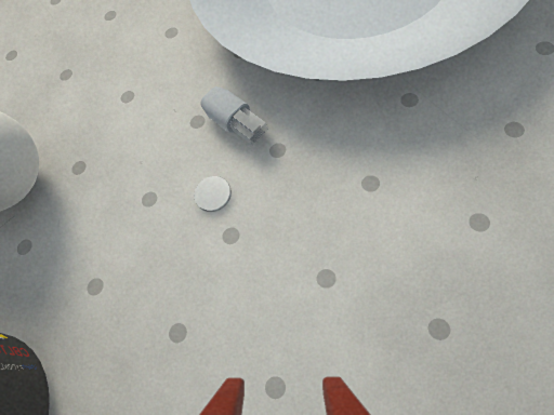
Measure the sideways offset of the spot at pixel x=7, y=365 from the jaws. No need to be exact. 11 centimeters to the left
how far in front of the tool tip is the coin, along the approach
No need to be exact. 10 centimeters
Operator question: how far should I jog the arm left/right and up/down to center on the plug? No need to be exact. 2 centimeters to the left, then 9 centimeters up
